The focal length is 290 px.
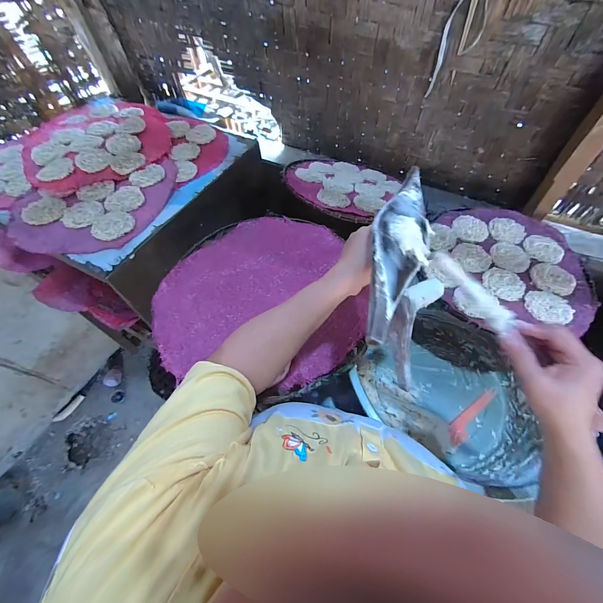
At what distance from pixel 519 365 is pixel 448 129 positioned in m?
0.696

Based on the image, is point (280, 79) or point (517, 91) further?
point (280, 79)

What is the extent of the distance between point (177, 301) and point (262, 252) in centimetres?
18.9

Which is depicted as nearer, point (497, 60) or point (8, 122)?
point (497, 60)

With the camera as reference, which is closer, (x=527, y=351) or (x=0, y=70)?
(x=527, y=351)

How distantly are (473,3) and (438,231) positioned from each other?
0.426 meters

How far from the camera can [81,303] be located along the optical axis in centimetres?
79.5

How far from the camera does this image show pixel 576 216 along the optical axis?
0.769m

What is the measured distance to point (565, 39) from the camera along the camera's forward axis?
517mm

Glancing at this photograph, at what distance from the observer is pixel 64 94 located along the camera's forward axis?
3.403ft

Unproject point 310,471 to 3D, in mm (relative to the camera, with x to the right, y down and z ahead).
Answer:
(9, 150, 263)

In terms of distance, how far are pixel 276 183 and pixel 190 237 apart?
1.002 feet

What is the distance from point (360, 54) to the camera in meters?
0.692

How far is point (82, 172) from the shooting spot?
69.5cm

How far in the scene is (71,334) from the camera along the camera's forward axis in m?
1.298

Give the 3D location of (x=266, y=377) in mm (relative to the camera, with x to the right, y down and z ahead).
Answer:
(-42, 93, 366)

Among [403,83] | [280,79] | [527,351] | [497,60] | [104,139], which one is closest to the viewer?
[527,351]

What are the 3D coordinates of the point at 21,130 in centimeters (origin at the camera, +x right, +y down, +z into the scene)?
(-92.7, -57.0, 97.6)

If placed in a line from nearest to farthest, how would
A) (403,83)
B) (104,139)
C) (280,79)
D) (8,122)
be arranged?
1. (403,83)
2. (104,139)
3. (280,79)
4. (8,122)

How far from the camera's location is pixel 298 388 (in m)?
0.455

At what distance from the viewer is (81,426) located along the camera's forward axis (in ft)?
4.587

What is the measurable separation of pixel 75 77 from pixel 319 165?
0.975 m

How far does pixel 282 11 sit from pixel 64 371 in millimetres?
1574
